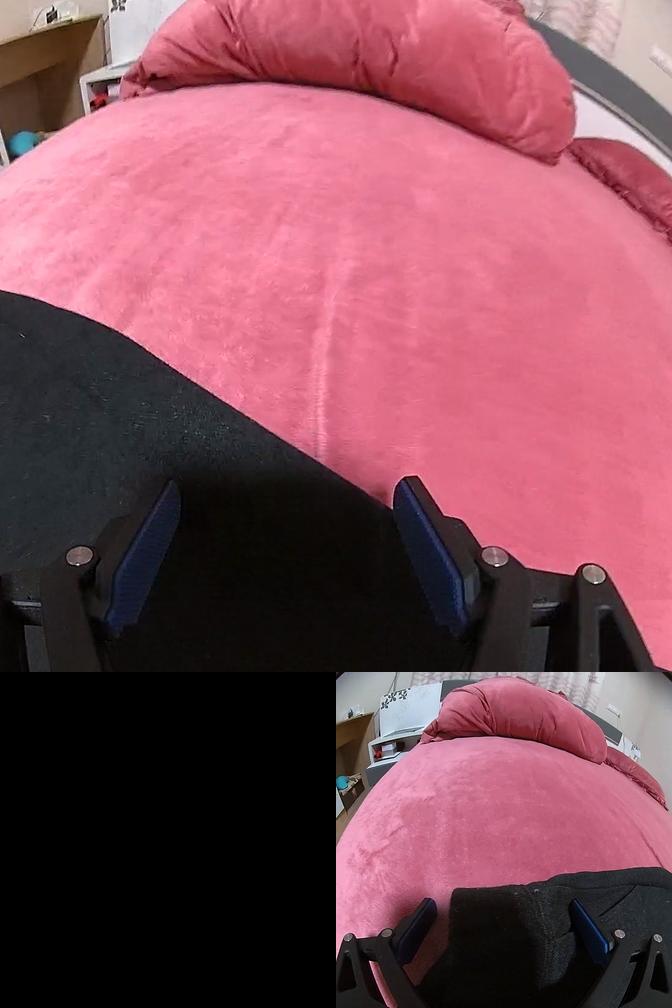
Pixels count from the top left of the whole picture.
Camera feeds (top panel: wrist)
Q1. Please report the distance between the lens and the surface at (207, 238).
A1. The surface at (207, 238) sits about 8.2 inches away.

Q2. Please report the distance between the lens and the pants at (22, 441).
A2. The pants at (22, 441) sits about 4.1 inches away.

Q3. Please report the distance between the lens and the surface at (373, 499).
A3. The surface at (373, 499) sits about 4.6 inches away.

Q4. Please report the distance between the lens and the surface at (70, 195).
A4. The surface at (70, 195) sits about 9.1 inches away.

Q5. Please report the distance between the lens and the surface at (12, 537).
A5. The surface at (12, 537) sits about 3.1 inches away.

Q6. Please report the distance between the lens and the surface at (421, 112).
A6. The surface at (421, 112) sits about 21.1 inches away.

